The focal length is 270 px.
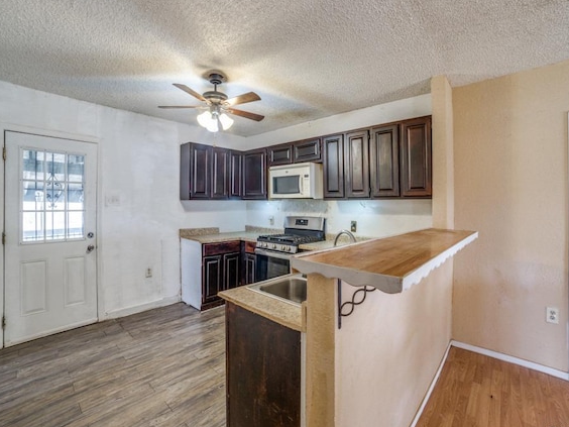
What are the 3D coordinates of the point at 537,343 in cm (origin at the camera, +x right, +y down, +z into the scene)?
(214, 109, 221)

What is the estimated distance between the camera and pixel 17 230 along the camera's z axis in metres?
2.74

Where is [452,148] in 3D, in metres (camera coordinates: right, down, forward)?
(1.63, -0.63, 2.49)

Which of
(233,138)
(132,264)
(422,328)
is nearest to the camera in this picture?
(422,328)

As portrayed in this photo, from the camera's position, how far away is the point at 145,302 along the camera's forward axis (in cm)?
356

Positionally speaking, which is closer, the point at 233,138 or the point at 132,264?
the point at 132,264

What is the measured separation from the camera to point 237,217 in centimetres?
463

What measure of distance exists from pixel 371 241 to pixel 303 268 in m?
0.60

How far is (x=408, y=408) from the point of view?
5.34 ft

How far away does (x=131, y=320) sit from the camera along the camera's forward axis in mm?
3269

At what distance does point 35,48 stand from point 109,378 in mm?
2575

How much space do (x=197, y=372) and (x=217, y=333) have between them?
0.65m

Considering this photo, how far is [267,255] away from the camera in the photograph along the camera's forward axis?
11.0 feet

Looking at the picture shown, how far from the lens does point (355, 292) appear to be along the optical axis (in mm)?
1007

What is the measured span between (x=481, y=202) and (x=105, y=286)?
4.16 meters

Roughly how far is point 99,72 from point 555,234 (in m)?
4.08

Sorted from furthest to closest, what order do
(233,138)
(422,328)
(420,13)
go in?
(233,138) > (422,328) > (420,13)

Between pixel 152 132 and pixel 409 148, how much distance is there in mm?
3196

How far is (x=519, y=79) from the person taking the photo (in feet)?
7.15

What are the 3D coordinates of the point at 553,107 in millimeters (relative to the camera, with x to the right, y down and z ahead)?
(2197, -867, 2055)

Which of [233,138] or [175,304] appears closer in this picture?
[175,304]

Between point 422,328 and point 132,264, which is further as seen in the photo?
point 132,264

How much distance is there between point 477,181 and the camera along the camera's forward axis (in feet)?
7.92
